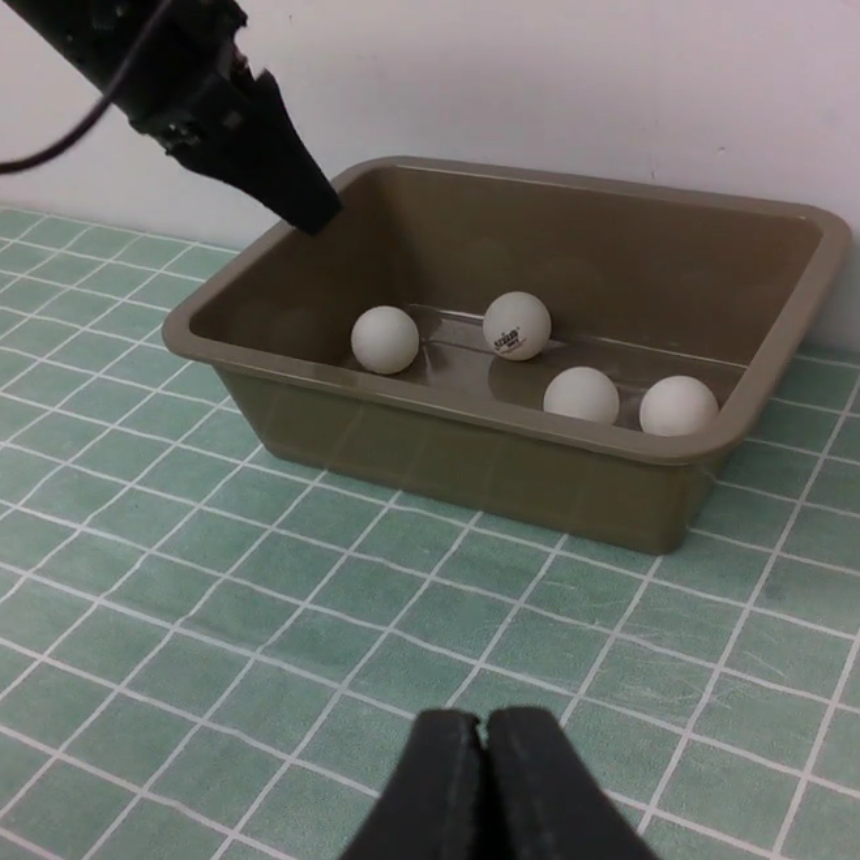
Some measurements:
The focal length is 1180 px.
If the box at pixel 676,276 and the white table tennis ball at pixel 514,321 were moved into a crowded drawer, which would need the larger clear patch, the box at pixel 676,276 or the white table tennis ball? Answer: the box
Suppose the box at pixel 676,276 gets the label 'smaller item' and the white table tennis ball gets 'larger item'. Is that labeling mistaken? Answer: yes
